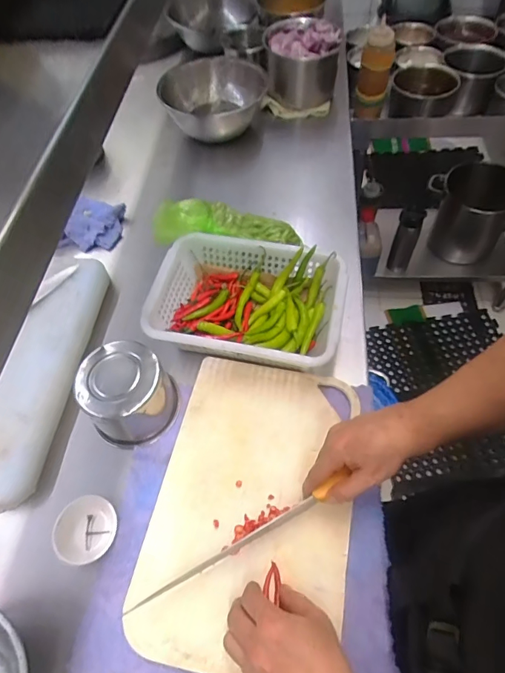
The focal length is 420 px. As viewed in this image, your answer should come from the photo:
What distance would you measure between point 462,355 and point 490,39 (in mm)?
973

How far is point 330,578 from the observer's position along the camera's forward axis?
468mm

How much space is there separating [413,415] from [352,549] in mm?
178

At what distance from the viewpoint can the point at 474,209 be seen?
4.405 feet

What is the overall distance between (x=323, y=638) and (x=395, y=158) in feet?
7.059

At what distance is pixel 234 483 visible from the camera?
527 millimetres

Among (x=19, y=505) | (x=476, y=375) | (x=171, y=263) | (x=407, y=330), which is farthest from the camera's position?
(x=407, y=330)

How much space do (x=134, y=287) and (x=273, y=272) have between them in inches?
9.33

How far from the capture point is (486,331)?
1.584m

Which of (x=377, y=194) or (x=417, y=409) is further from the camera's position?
(x=377, y=194)

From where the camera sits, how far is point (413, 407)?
444mm

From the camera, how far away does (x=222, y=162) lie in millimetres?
863

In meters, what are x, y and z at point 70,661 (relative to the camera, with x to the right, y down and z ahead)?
(-0.192, 0.342, 0.445)

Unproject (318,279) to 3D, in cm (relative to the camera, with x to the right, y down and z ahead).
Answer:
(10.0, -8.6, 63.7)

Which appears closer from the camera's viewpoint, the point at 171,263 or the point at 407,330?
the point at 171,263

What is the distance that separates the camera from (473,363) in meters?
0.423

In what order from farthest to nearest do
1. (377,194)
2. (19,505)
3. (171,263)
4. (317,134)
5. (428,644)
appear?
(377,194) → (317,134) → (171,263) → (19,505) → (428,644)

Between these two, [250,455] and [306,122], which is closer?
[250,455]

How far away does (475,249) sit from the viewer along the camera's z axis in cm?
145.7

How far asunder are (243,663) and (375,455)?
226 mm

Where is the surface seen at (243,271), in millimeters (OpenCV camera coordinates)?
(-14, -103, 667)

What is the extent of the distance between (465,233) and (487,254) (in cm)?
13.0

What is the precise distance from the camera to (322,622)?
38.1 centimetres
